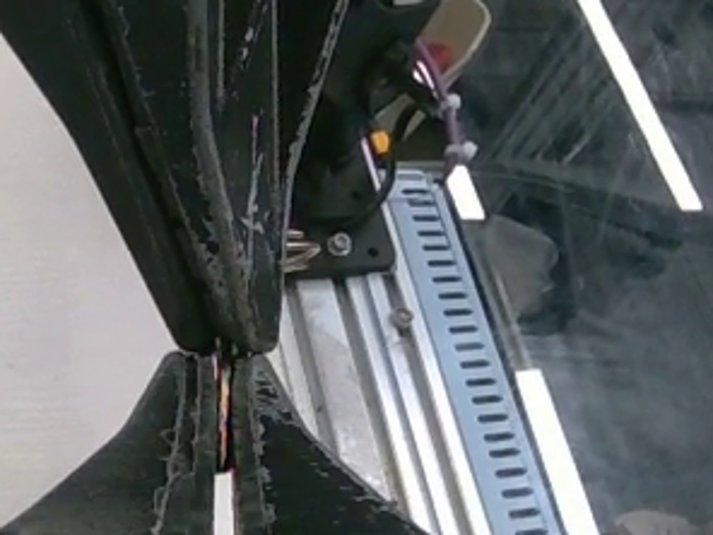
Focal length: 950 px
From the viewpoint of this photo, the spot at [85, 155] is 12.6 centimetres away.
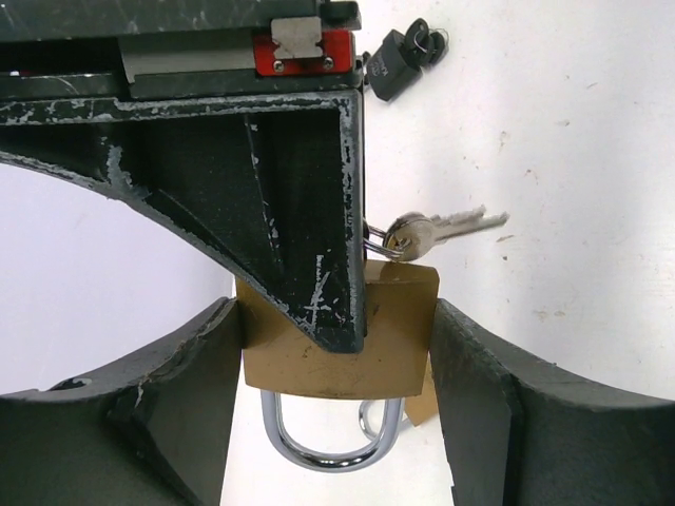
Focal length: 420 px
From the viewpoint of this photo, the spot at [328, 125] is 9.4 centimetres away.
